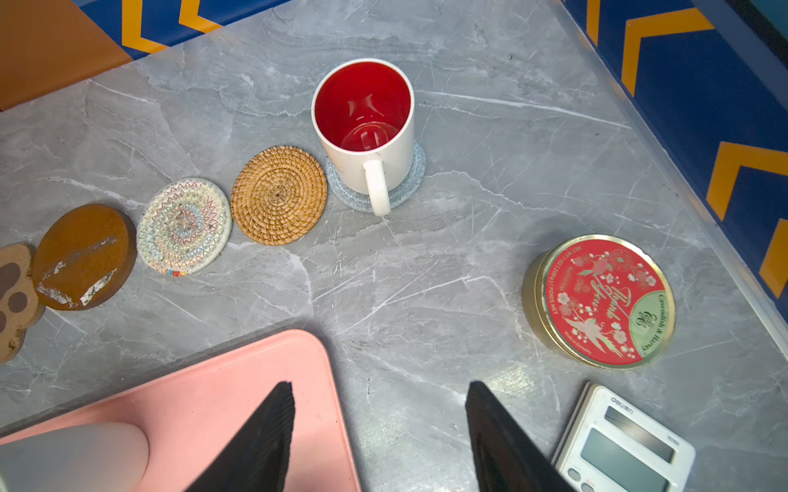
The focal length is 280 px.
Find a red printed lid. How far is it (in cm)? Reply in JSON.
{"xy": [608, 303], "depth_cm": 21.6}
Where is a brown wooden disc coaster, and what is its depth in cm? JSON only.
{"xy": [83, 262], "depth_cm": 29.4}
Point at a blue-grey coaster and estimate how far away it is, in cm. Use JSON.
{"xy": [357, 200], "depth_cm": 29.0}
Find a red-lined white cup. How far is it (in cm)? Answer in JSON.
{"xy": [362, 101], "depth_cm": 26.3}
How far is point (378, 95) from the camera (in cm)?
25.7
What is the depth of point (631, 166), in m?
0.28
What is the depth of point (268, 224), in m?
0.29
